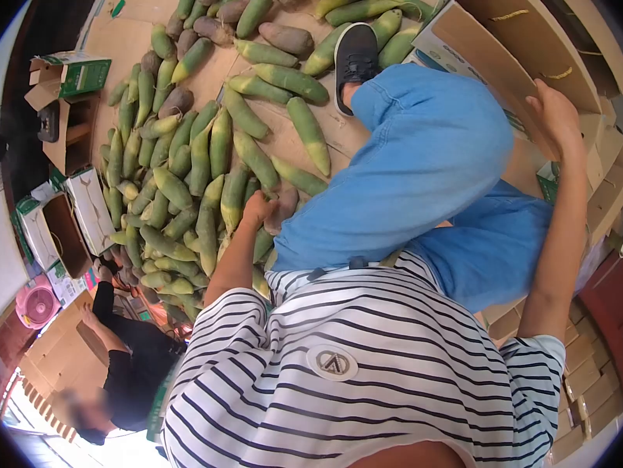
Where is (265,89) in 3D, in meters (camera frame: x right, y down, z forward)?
(-0.119, -0.365, 0.519)

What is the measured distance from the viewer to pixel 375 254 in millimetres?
298

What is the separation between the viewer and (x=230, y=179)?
613 millimetres

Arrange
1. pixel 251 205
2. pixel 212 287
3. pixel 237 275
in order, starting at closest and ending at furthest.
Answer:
pixel 212 287 < pixel 237 275 < pixel 251 205

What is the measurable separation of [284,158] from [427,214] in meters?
0.518

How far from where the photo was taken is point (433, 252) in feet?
1.294

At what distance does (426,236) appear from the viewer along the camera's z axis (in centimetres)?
41.8

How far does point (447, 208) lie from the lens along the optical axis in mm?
195

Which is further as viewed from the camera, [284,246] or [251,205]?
[251,205]

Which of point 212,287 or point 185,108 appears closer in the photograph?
point 212,287

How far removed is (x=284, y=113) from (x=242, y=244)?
385 millimetres

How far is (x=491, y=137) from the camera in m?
0.139

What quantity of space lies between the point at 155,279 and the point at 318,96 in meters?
0.758

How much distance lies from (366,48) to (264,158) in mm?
394

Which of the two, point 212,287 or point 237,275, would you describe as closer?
point 212,287

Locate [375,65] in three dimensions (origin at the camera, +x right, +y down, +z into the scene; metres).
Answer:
(0.142, -0.377, 0.428)

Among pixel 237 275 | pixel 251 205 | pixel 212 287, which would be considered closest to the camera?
pixel 212 287

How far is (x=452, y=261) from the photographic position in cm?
35.6

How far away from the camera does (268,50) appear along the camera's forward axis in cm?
46.5

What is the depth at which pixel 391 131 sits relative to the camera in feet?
0.677

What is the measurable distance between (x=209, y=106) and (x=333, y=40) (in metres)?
0.382

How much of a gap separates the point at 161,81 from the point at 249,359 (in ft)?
2.588

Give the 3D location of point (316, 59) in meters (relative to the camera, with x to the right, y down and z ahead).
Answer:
(0.010, -0.425, 0.471)
